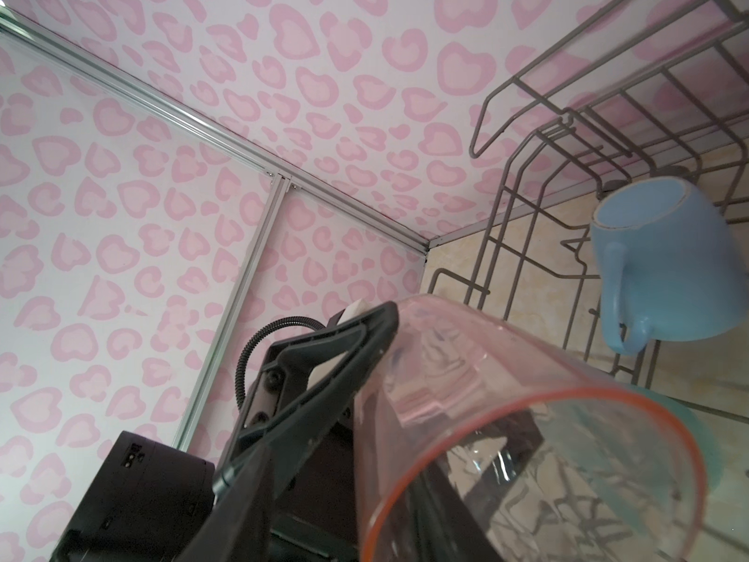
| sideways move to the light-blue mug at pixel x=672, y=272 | right 246 mm |
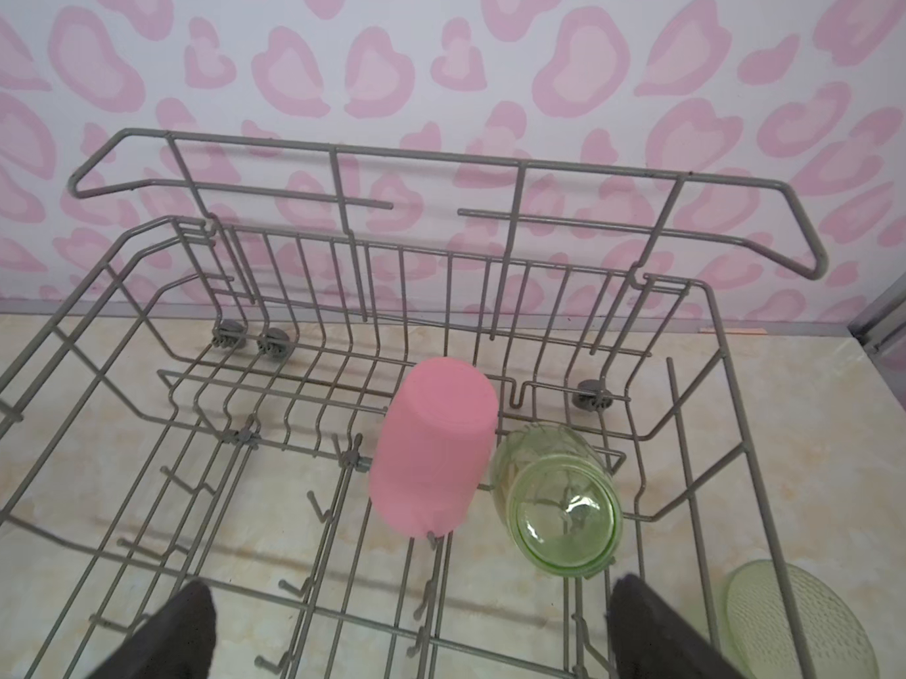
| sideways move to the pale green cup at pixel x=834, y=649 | right 254 mm |
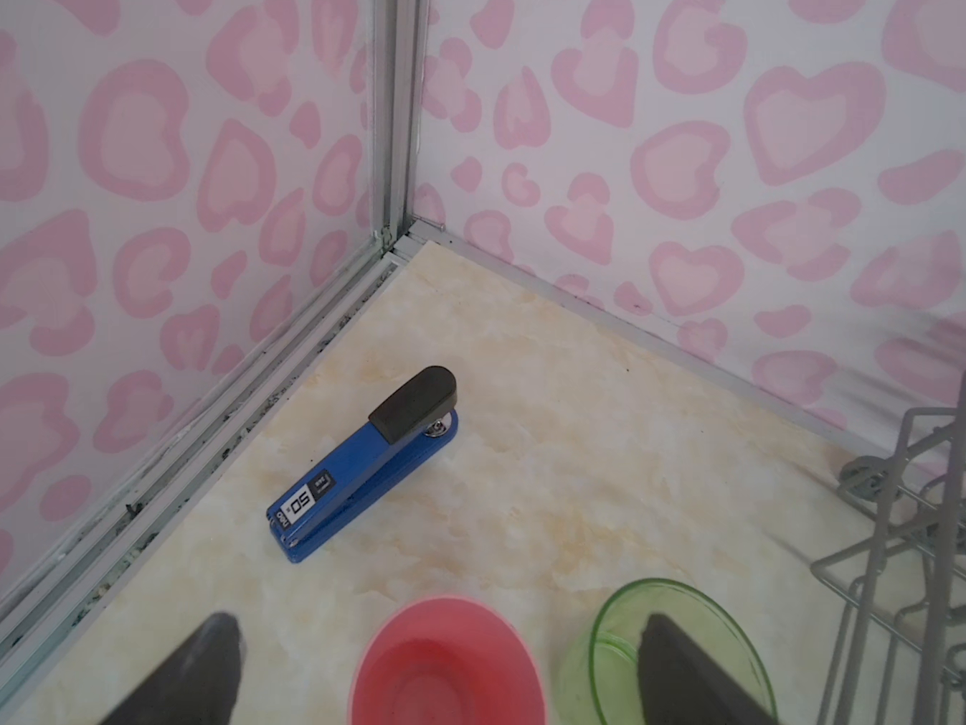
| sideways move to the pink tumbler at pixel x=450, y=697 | right 12 mm |
